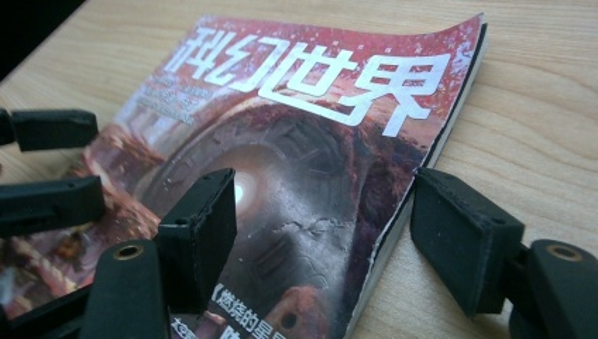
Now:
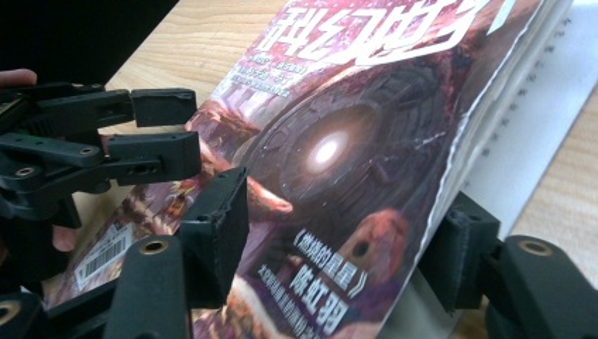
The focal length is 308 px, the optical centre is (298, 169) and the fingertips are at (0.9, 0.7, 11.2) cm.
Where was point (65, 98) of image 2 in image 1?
out of view
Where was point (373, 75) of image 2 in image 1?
[276, 115]
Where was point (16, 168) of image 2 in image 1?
out of view
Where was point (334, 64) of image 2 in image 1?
[238, 91]
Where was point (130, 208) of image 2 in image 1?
[12, 249]
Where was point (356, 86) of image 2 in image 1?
[259, 122]
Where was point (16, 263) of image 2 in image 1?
out of view
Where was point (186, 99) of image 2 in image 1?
[85, 124]
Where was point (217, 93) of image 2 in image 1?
[121, 116]
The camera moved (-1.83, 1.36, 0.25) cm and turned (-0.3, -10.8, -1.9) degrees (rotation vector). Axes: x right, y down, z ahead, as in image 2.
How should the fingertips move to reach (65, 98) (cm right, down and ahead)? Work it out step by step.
Same point in image 1: out of view, so can't triangulate
Depth by eye ≈ 18.5 cm
Right of the camera ≈ -14.2 cm
Down from the camera ≈ -4.3 cm
Offset = (right, down, depth) - fingertips = (-14.2, -4.3, 18.5) - (0.9, 0.7, 11.2) = (-15.1, -5.0, 7.3) cm
Is that point where the fingertips would close? no
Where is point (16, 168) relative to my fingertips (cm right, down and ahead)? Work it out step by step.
Same point in image 1: out of view, so can't triangulate
Depth by eye ≈ 12.3 cm
Right of the camera = (x - centre x) × depth / focal length = (16 - 298) × 12.3 / 308 = -11.3 cm
Down from the camera = (y - centre y) × depth / focal length = (168 - 169) × 12.3 / 308 = 0.0 cm
Offset = (right, down, depth) - fingertips = (-11.3, 0.0, 12.3) - (0.9, 0.7, 11.2) = (-12.2, -0.7, 1.1) cm
Is that point where the fingertips would close? no
